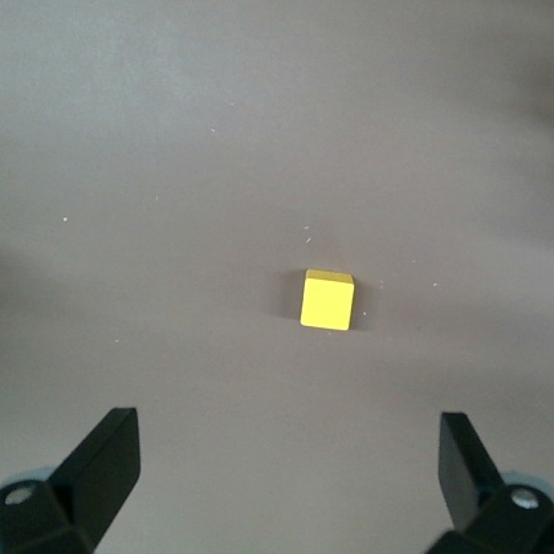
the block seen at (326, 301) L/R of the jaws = right
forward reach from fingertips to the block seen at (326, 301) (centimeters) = 35.9
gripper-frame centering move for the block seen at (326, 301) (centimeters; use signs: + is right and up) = (1.3, -4.7)
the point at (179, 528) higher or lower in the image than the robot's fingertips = lower
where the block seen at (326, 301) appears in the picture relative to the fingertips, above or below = above
